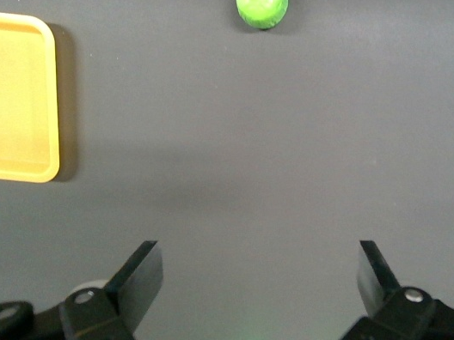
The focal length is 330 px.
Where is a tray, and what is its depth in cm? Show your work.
Pixel: (27, 65)
Edge pixels: (28, 16), (28, 180)
Span in the image = 180 − 16 = 164 px
Physical span ≈ 26.3 cm
Depth = focal length × physical span / span in the image = 330 × 26.3 / 164 = 52.9 cm
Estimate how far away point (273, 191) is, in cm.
57.4
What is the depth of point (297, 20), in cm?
51.5
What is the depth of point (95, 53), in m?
0.529
